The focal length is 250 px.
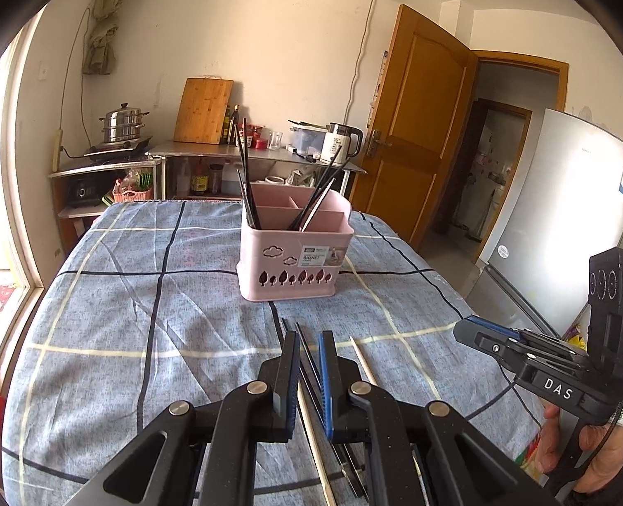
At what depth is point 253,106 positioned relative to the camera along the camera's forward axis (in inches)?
56.55

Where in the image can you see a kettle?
(342, 143)

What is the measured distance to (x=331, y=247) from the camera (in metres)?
0.35

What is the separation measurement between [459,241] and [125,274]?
367.2 centimetres

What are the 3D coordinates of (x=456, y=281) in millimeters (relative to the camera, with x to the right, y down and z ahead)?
(1359, 250, 2099)

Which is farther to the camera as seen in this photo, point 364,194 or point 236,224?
point 364,194

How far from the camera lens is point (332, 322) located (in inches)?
13.49

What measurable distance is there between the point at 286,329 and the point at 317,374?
7.5 centimetres

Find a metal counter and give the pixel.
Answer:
[253,155]

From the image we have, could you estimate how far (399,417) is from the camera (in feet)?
0.20

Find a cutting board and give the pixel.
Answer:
[204, 110]

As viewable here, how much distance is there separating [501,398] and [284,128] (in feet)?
5.78

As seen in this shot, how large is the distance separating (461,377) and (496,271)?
824mm

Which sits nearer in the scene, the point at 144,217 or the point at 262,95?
the point at 144,217

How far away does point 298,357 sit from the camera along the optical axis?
10.0cm

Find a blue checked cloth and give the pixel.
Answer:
(129, 314)

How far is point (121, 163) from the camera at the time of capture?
3.055ft

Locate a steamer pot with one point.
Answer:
[123, 126]

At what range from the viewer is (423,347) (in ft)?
1.08

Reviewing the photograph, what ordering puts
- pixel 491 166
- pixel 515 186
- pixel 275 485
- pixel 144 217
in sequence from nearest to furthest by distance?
pixel 275 485 → pixel 144 217 → pixel 515 186 → pixel 491 166

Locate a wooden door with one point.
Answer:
(418, 120)

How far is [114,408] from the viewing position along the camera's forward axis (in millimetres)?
155

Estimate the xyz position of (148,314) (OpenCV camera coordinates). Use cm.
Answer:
(-21.1, 7.5, 27.2)
